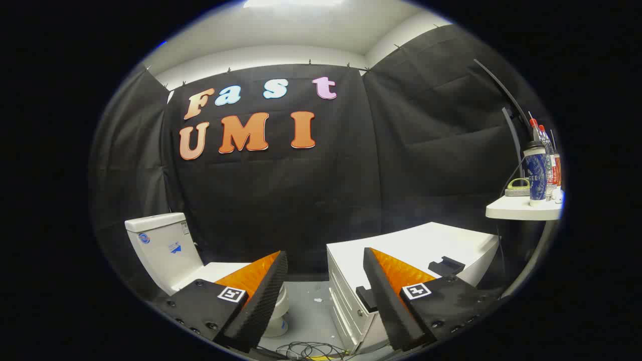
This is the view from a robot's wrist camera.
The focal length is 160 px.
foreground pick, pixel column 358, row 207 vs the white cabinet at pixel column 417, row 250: white cabinet at pixel column 417, row 250
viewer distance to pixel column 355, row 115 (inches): 49
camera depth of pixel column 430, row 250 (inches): 15
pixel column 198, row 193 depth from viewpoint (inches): 42
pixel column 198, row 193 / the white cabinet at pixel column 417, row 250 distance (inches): 61
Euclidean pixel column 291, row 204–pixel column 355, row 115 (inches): 39
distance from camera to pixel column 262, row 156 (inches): 45
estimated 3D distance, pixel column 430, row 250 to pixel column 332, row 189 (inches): 37
